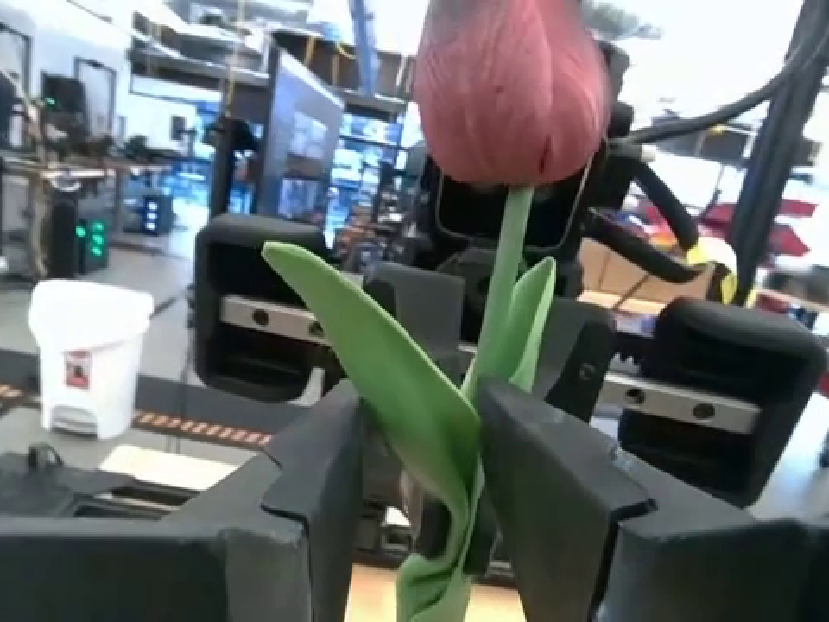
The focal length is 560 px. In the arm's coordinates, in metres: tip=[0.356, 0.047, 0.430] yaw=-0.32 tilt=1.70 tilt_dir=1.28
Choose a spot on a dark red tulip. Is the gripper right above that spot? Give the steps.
Dark red tulip: at (510, 94)
Spot straight below the gripper: (408, 487)
Offset right in the image ≈ 0.003 m
Offset up in the image ≈ -0.001 m
Image right, in the arm's axes = (cos(yaw), sin(yaw)) = (cos(-0.32), sin(-0.32)) = (0.949, -0.315)
Image up, in the arm's axes = (-sin(yaw), cos(yaw)) = (0.315, 0.949)
Move = offset right * image right + offset up * image up = 0.003 * (0.949, -0.315) + (-0.001) * (0.315, 0.949) = (0.003, -0.002) m
Goal = tip + move = (0.356, 0.047) + (0.003, -0.002) = (0.359, 0.045) m
Length of the move = sqrt(0.003^2 + (-0.002)^2) = 0.004 m
Lined up (within 0.02 m)? 0.004 < 0.02, so yes
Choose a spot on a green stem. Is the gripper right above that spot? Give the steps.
Green stem: at (517, 206)
Spot straight below the gripper: (408, 487)
Offset right in the image ≈ 0.011 m
Offset up in the image ≈ 0.008 m
Image right, in the arm's axes = (cos(yaw), sin(yaw)) = (cos(-0.32), sin(-0.32)) = (0.949, -0.315)
Image up, in the arm's axes = (-sin(yaw), cos(yaw)) = (0.315, 0.949)
Move = offset right * image right + offset up * image up = 0.011 * (0.949, -0.315) + 0.008 * (0.315, 0.949) = (0.013, 0.004) m
Goal = tip + move = (0.356, 0.047) + (0.013, 0.004) = (0.369, 0.051) m
Length of the move = sqrt(0.013^2 + 0.004^2) = 0.014 m
Lined up (within 0.02 m)? 0.014 < 0.02, so yes
